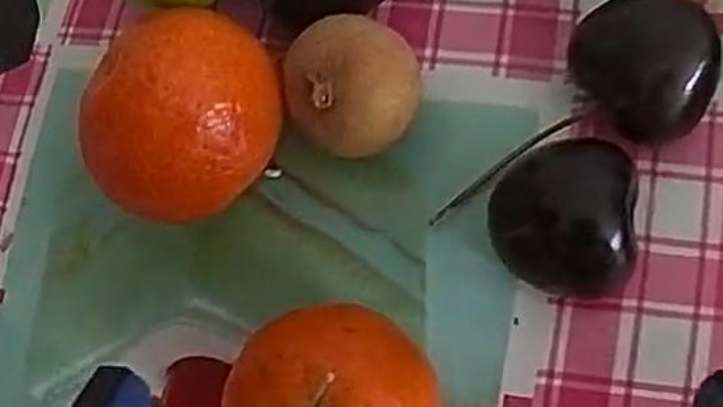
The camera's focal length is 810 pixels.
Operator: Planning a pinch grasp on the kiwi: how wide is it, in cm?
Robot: 2.5 cm
